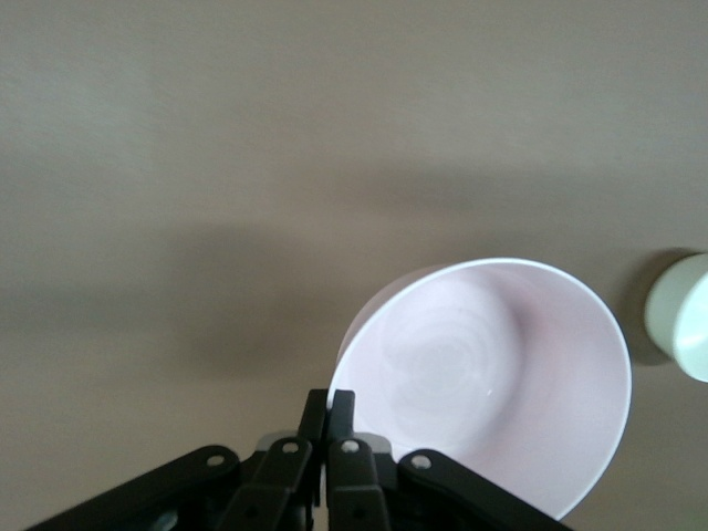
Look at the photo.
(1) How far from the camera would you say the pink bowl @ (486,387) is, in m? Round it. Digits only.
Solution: 0.21
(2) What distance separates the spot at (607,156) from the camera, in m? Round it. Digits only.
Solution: 0.35
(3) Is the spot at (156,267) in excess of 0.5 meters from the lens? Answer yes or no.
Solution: No
